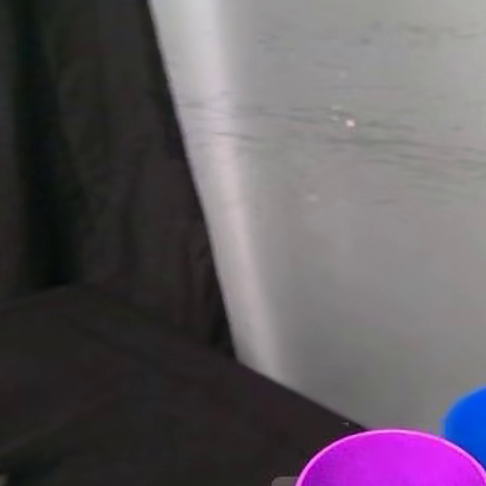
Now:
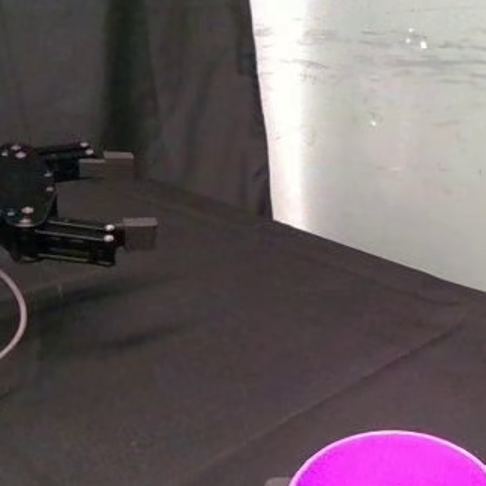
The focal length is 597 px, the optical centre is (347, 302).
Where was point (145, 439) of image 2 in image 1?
out of view
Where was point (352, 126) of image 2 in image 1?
[292, 200]
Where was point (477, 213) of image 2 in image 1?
[423, 292]
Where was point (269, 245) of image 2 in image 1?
[188, 387]
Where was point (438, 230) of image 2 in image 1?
[388, 306]
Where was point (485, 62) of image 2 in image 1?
[412, 143]
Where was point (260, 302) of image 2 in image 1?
out of view
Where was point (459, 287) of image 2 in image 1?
hidden
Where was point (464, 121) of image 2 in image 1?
[399, 201]
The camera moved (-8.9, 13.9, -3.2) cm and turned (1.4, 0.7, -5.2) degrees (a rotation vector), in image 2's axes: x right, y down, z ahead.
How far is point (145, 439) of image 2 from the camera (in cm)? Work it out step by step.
In image 1: out of view, so can't triangulate
Depth ≈ 31.8 cm
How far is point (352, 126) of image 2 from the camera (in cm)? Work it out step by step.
In image 1: (292, 200)
Lens distortion: small
Without the rotation = (292, 200) rotated by (-1.4, -0.7, 5.2) degrees = (294, 210)
Parallax in y = 210 − 126 = 84 px
Pixels from centre = 210 − 302 = -92 px
Depth = (focal length × move down − pixels from centre × move ahead) / parallax = (597 × 13.9 − (-92) × (-3.2)) / 84 = (8298.3 − 294.4) / 84 = 8003.9 / 84 = 95.3 cm
